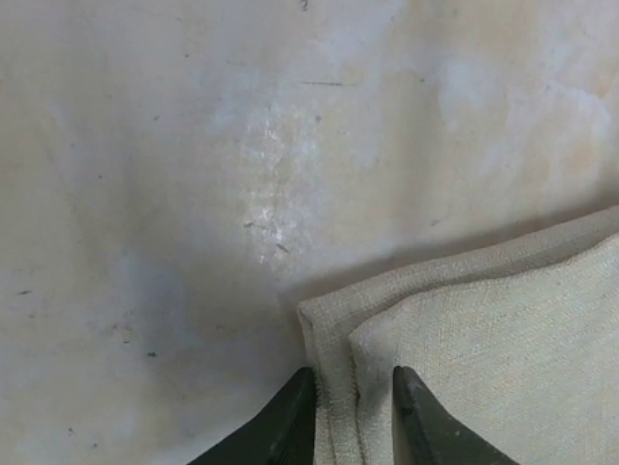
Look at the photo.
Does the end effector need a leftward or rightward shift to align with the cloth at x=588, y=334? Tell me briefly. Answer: To bring the tool in line with the cloth at x=588, y=334, nudge it right.
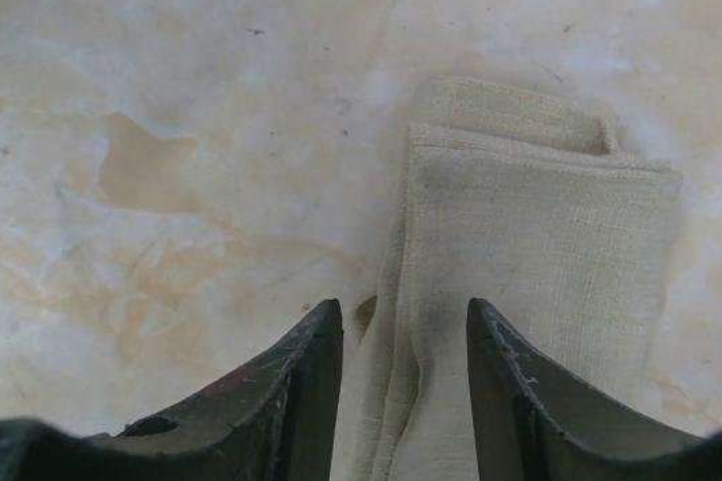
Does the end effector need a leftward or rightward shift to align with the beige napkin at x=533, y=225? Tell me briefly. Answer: To bring the tool in line with the beige napkin at x=533, y=225, nudge it right.
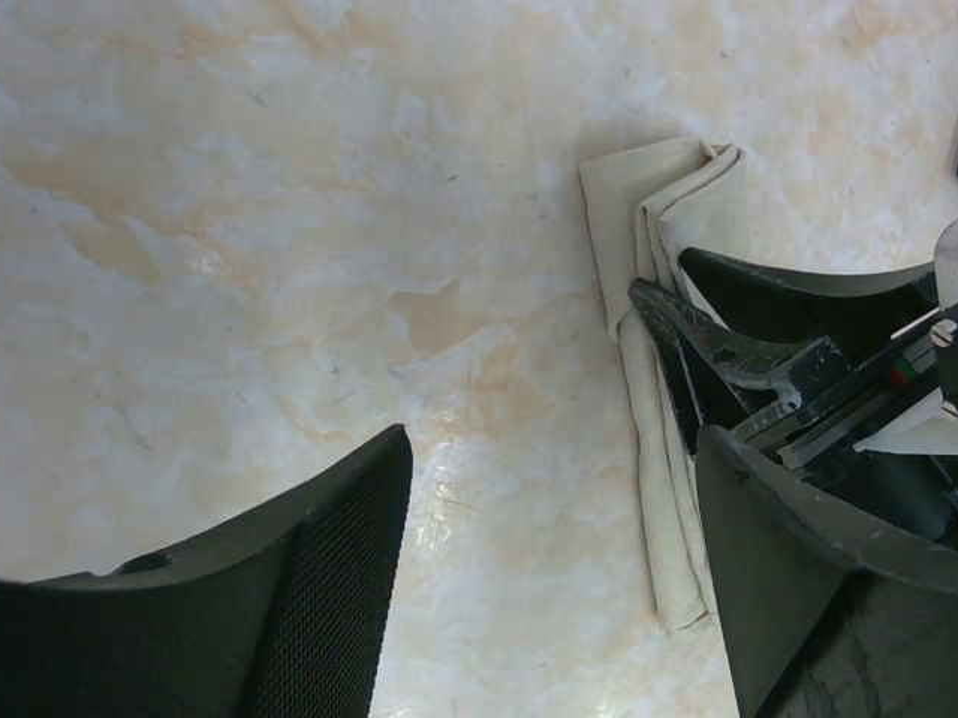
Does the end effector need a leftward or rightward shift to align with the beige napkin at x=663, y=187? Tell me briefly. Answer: To bring the tool in line with the beige napkin at x=663, y=187, nudge it right.
